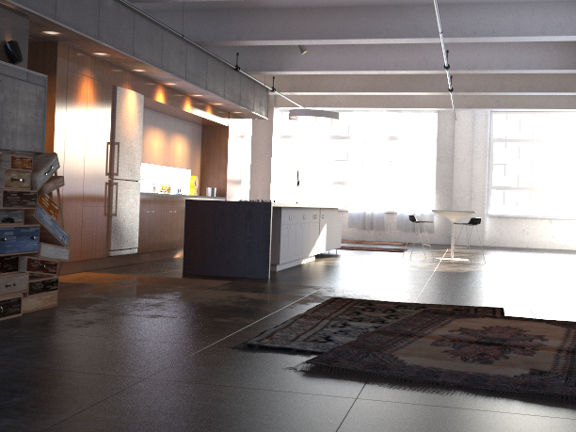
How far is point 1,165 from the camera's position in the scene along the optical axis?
621cm

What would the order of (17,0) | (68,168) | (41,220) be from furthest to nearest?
(68,168) > (17,0) > (41,220)

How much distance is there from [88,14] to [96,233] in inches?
115

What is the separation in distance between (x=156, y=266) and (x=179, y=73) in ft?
9.21

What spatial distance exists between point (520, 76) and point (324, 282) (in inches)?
370

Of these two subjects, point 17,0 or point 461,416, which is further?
point 17,0

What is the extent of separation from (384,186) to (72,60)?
15011 mm

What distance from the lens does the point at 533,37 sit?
1206 cm

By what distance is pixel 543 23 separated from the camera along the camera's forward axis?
11976 mm

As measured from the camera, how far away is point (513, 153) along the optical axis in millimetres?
23371

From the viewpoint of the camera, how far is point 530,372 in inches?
190

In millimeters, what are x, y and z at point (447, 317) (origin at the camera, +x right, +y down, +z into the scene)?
(1344, 856, 7133)

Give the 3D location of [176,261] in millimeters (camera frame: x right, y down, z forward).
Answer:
(-1736, 702, 12920)

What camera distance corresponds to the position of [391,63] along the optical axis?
1534 centimetres

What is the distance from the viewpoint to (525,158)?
76.5ft

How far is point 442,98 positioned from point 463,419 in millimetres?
17678

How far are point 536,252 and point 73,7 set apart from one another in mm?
14771

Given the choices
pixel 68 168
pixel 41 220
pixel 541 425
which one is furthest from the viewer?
pixel 68 168

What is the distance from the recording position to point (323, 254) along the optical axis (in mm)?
16250

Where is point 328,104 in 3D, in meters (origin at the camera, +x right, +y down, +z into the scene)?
(1.02, -2.88, 21.39)

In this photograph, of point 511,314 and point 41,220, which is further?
point 511,314

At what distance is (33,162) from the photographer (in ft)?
22.3

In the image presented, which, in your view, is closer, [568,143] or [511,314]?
[511,314]
